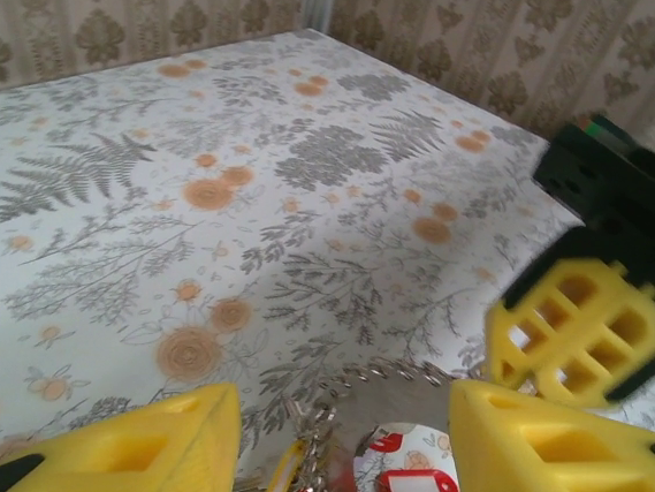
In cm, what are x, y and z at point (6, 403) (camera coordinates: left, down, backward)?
(18.2, 8.9, -25.7)

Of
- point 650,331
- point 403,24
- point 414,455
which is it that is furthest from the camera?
point 403,24

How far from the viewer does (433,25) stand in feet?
2.46

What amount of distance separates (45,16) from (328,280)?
46.0 centimetres

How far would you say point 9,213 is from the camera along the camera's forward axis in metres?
0.36

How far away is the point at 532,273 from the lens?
0.15 meters

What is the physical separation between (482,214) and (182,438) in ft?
1.52

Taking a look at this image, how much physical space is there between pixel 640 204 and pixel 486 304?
10.12 inches

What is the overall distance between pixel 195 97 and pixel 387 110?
0.862 ft

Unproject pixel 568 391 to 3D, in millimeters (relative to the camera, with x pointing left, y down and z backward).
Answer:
(-82, 49, -150)

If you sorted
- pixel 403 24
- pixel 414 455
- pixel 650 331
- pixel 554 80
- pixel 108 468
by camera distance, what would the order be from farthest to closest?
pixel 403 24
pixel 554 80
pixel 414 455
pixel 650 331
pixel 108 468

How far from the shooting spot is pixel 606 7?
592 millimetres

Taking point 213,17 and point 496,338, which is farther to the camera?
point 213,17

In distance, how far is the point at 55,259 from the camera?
1.101 feet

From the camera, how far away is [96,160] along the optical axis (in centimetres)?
43.0

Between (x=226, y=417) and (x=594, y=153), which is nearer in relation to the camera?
(x=226, y=417)

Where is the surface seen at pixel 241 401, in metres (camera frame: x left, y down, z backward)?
(0.054, 0.097, -0.284)

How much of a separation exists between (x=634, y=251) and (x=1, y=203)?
43.0 cm

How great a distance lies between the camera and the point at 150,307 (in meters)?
0.32

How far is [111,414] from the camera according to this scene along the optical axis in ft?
0.86

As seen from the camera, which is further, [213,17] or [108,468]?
[213,17]

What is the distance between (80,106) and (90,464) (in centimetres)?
52.0

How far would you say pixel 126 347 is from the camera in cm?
29.6
